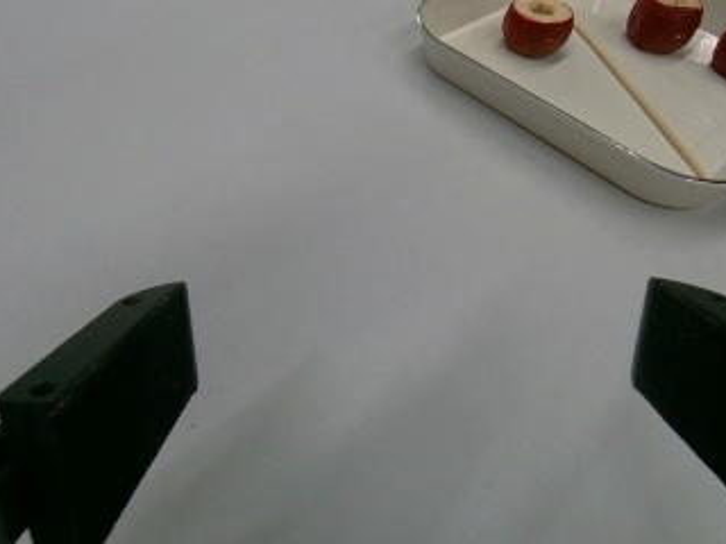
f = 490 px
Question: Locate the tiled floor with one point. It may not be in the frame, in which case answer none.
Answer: none

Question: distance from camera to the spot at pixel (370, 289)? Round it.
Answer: 15 cm

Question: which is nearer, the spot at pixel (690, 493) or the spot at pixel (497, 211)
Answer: the spot at pixel (690, 493)

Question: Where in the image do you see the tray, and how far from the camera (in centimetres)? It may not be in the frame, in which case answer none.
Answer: (609, 164), 17 cm

